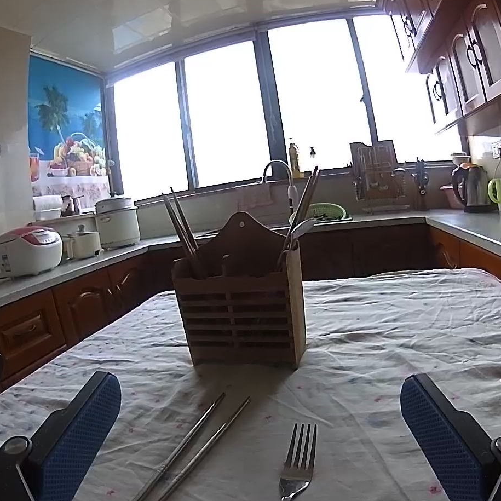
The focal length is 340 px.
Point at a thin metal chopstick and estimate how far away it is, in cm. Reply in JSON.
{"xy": [158, 474], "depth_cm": 22.8}
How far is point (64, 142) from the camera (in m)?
1.963
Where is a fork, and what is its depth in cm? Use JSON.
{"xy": [295, 479], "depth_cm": 21.5}
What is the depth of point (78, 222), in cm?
194.6
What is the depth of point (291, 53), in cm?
203.9
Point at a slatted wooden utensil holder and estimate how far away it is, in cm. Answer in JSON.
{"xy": [246, 314], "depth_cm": 39.2}
